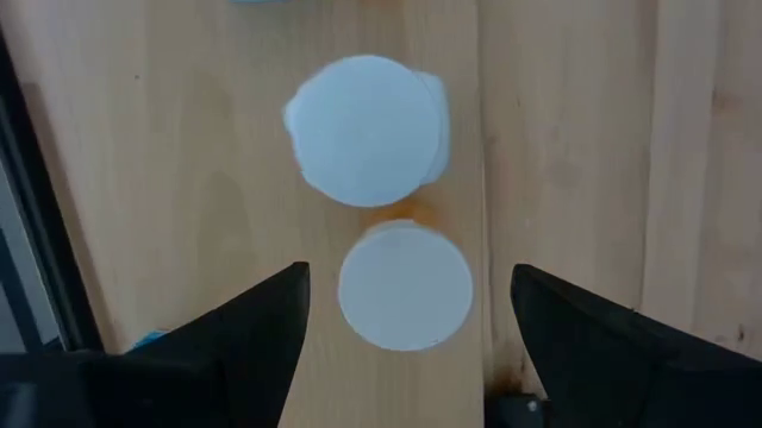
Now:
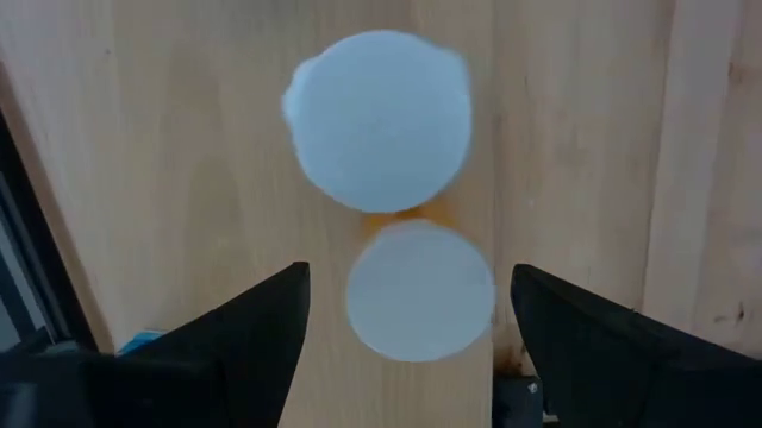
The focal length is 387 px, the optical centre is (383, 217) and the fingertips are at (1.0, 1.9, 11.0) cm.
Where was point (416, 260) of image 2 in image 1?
[401, 254]
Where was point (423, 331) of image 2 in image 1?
[409, 319]
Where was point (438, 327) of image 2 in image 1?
[423, 316]
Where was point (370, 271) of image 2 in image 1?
[361, 264]
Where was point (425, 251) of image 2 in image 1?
[409, 246]
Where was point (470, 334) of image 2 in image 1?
[453, 322]
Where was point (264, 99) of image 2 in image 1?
[271, 114]
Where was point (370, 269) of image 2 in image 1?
[361, 262]
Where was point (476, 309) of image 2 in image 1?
[457, 301]
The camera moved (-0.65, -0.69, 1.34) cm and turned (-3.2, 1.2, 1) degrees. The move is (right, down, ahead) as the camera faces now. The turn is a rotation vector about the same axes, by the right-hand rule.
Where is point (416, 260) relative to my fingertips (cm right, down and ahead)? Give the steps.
Same point in image 1: (401, 254)
Lens distortion: small
Corrected for the turn = (401, 254) rotated by (3.2, -1.2, -1) degrees = (393, 232)
Parallax in y = 232 - 260 = -28 px
Pixels from centre = 232 - 217 = 15 px
Depth = (focal length * move down - pixels from centre * move ahead) / parallax = (387 * (-0.69) - 15 * 1.34) / (-28) = (-267.03 - 20.1) / (-28) = -287.13 / (-28) = 10.3 cm
Right of the camera = (x - centre x) * depth / focal length = (416 - 383) * 10.3 / 387 = 0.9 cm
Down from the camera = (y - centre y) * depth / focal length = (260 - 217) * 10.3 / 387 = 1.1 cm
From the fingertips = (right, down, depth) - fingertips = (0.9, 1.1, 10.3) - (1.0, 1.9, 11.0) = (-0.1, -0.8, -0.7) cm
Between the fingers? yes
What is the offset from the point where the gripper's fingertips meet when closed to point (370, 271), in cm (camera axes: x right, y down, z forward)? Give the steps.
Same point in image 1: (361, 264)
Lens distortion: small
Corrected for the turn = (361, 264) rotated by (3.2, -1.2, -1) degrees = (354, 243)
Parallax in y = 243 - 271 = -28 px
Pixels from centre = 243 - 217 = 26 px
Depth = (focal length * move down - pixels from centre * move ahead) / parallax = (387 * (-0.69) - 26 * 1.34) / (-28) = (-267.03 - 34.84) / (-28) = -301.87 / (-28) = 10.8 cm
Right of the camera = (x - centre x) * depth / focal length = (370 - 383) * 10.8 / 387 = -0.4 cm
Down from the camera = (y - centre y) * depth / focal length = (271 - 217) * 10.8 / 387 = 1.5 cm
From the fingertips = (right, down, depth) - fingertips = (-0.4, 1.5, 10.8) - (1.0, 1.9, 11.0) = (-1.4, -0.4, -0.2) cm
Between the fingers? yes
